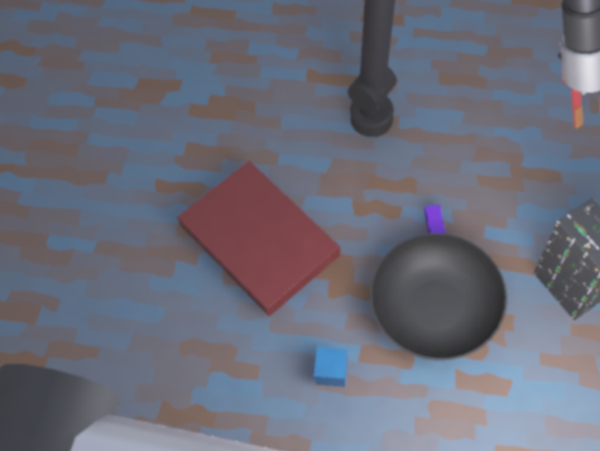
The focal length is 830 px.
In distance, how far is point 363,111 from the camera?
1275 mm

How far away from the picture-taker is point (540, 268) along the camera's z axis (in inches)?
45.43

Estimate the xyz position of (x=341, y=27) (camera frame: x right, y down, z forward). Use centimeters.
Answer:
(7.1, -33.5, 141.0)

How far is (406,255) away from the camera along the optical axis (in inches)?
46.55

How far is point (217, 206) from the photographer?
123.2 cm

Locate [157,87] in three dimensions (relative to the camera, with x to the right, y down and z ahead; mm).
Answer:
(-231, -224, 1377)

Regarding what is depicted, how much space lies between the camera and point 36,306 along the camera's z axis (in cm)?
121.5

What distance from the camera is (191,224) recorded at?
122.1 centimetres

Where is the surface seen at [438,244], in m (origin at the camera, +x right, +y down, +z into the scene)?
(0.200, 0.027, 1.181)

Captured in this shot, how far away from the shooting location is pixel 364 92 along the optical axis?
121.3 centimetres

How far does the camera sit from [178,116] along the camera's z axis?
1348 mm

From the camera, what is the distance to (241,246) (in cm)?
119.9
